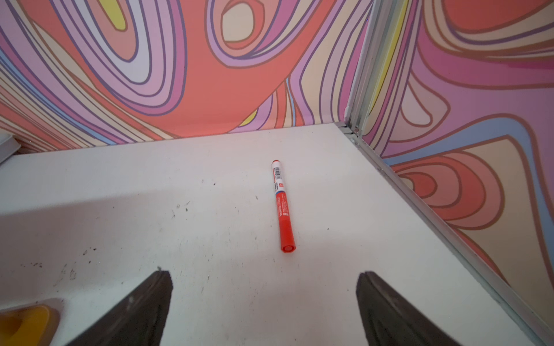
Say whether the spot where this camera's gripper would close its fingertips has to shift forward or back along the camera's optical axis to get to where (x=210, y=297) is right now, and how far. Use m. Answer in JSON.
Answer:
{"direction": "forward", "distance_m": 0.092}

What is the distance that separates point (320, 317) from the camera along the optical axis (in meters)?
0.17

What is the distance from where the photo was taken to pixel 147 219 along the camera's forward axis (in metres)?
0.26

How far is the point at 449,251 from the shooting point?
8.61 inches

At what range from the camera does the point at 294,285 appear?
19.5 centimetres

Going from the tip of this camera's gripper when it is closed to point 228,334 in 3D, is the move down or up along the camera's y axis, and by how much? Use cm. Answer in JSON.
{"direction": "down", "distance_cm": 7.9}

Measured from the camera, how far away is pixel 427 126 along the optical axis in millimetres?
303

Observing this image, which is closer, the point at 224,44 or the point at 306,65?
the point at 224,44

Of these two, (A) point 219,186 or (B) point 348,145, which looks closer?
(A) point 219,186

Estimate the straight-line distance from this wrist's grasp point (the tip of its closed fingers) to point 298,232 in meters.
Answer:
0.15

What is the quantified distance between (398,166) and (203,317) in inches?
15.14

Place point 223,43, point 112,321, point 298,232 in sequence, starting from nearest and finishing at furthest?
point 112,321 → point 298,232 → point 223,43

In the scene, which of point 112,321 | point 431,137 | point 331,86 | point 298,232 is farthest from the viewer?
point 331,86

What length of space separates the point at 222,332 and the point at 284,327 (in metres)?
0.05

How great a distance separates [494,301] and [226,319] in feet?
0.83

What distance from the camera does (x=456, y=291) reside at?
0.625 feet

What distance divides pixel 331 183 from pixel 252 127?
0.24 metres

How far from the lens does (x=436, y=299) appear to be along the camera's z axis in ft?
0.61

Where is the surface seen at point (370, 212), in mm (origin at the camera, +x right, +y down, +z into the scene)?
(139, 50, 261)

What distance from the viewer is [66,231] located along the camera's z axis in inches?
9.52

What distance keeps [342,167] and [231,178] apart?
18.8cm

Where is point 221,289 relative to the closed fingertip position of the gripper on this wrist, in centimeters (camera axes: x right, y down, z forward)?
(-4.7, 5.8, 9.7)

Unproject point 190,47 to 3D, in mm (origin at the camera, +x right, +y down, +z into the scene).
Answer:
(-140, -213, 352)

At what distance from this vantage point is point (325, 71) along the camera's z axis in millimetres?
413

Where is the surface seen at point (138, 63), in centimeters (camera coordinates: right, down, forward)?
(-23.5, -18.5, 35.2)
